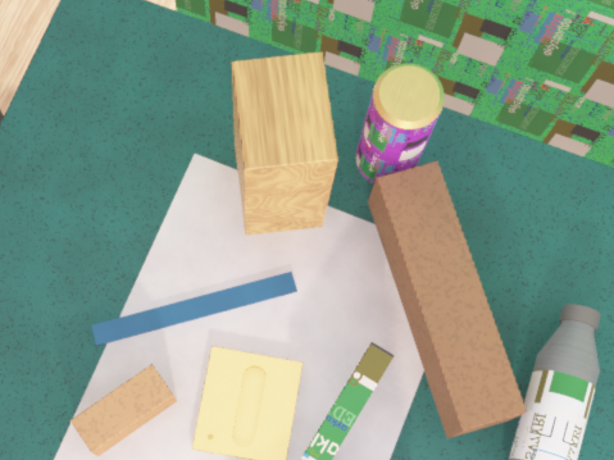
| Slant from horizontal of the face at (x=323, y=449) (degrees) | 0° |
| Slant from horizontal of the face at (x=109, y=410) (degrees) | 0° |
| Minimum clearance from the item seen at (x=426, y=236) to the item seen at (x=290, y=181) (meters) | 0.042 m |
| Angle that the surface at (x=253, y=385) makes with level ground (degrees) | 0° |
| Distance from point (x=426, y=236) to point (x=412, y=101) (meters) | 0.111 m |
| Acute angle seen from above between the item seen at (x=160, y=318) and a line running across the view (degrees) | 16° |
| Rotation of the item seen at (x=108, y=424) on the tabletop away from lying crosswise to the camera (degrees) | 36° |
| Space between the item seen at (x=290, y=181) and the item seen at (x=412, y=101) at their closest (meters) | 0.037 m |
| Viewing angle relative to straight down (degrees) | 18° |
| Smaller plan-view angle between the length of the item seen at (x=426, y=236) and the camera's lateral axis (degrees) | 73° |
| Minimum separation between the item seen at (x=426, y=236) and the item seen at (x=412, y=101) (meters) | 0.007 m |
